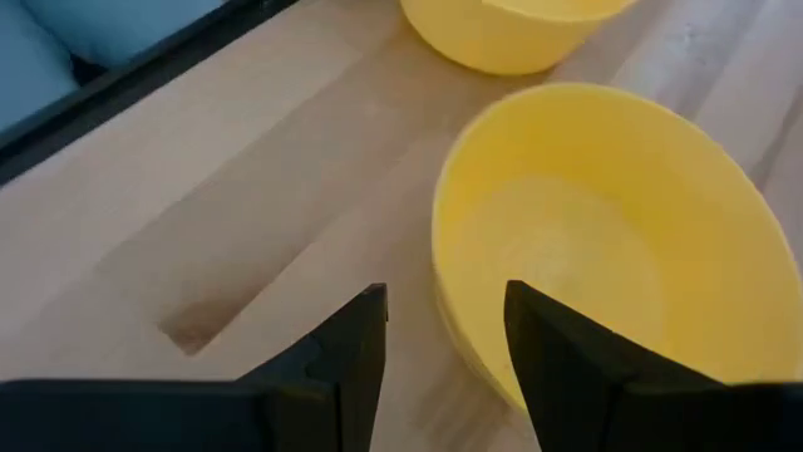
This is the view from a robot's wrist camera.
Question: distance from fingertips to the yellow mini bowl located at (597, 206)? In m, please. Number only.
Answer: 0.097

